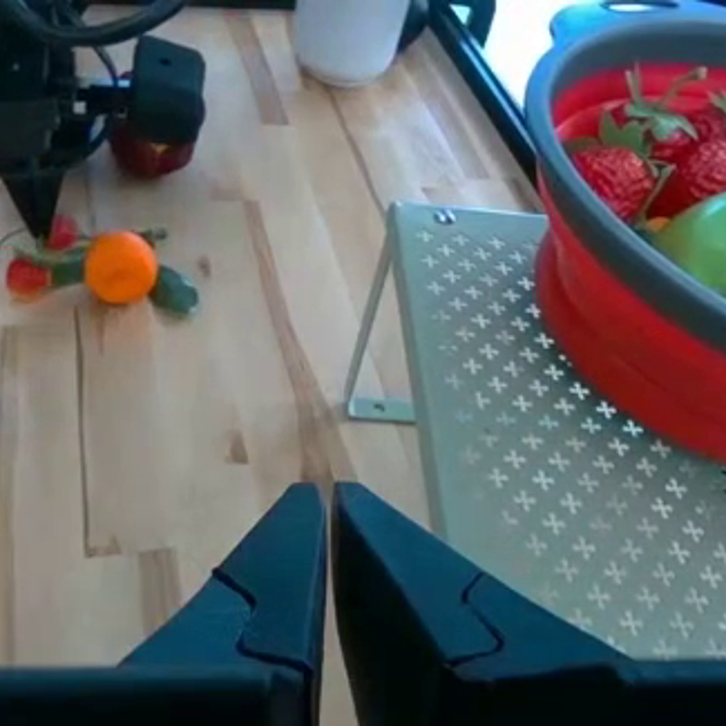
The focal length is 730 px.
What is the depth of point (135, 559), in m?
0.348
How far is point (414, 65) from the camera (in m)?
0.676
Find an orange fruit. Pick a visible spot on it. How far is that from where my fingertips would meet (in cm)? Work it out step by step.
Where the fingertips would meet: pixel (341, 525), depth ~ 10.9 cm
Orange fruit: pixel (121, 260), depth ~ 42.5 cm
Forward = object depth - fingertip depth = 42.5 - 10.9 = 31.6 cm
Right of the fingertips ~ -9.7 cm
Down from the fingertips ~ -10.1 cm
Total distance = sqrt(forward**2 + right**2 + down**2) = sqrt(31.6**2 + (-9.7)**2 + (-10.1)**2) = 34.6 cm
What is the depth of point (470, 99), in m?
0.650
